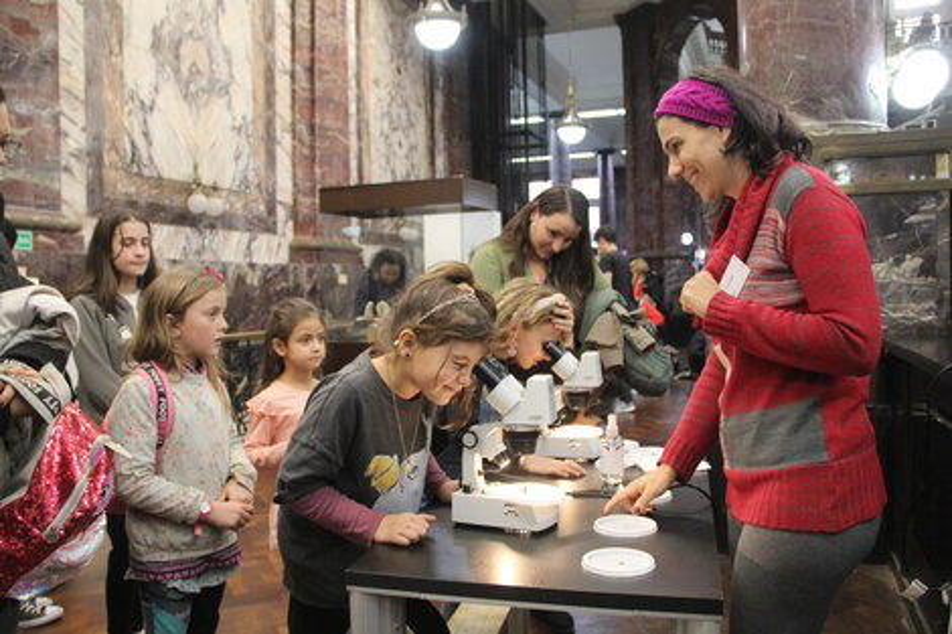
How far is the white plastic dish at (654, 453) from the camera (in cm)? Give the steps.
Edges: (625, 463), (708, 462)
Actual size ~ 27.2 cm
Size in pixels = sqrt((708 - 625)**2 + (463 - 462)**2) = 83 px
Focal length ~ 850 px
Distance from the camera = focal length * actual size / size in pixels = 850 * 27.2 / 83 = 278.6 cm
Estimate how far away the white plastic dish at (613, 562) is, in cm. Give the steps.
Edges: (580, 562), (656, 562)
Actual size ~ 15.5 cm
Size in pixels = 656 - 580 = 76 px
Distance from the camera = focal length * actual size / size in pixels = 850 * 15.5 / 76 = 173.4 cm
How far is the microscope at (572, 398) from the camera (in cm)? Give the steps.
Edges: (589, 351), (572, 458)
Actual size ~ 36.5 cm
Size in pixels = sqrt((589 - 572)**2 + (458 - 351)**2) = 108 px
Distance from the camera = focal length * actual size / size in pixels = 850 * 36.5 / 108 = 287.3 cm
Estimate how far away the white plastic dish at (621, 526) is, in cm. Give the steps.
Edges: (593, 526), (658, 526)
Actual size ~ 15.4 cm
Size in pixels = 658 - 593 = 65 px
Distance from the camera = focal length * actual size / size in pixels = 850 * 15.4 / 65 = 201.4 cm
